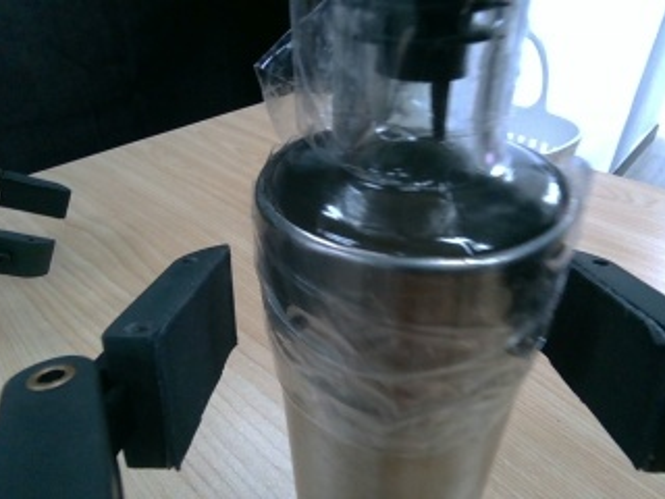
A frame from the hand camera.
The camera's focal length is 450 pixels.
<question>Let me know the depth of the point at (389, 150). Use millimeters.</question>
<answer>I'd estimate 68 mm.</answer>
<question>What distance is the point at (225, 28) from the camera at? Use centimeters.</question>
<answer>About 132.9 cm from the camera.</answer>
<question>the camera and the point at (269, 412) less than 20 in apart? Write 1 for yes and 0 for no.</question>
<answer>1</answer>
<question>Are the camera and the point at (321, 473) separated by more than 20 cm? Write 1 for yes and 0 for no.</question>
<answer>0</answer>
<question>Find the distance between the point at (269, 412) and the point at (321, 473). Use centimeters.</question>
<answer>They're about 13.6 cm apart.</answer>
